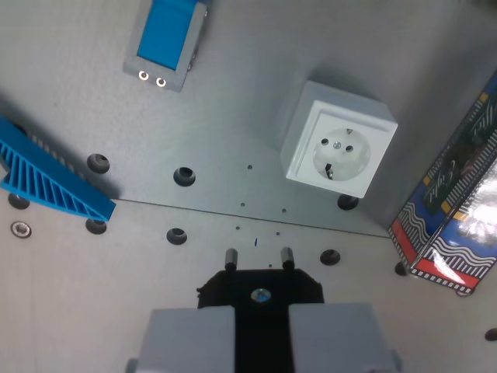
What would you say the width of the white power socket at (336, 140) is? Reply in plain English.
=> Side to side, the width of the white power socket at (336, 140) is about 72 millimetres.
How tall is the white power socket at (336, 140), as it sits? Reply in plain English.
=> The white power socket at (336, 140) stands 51 millimetres high.
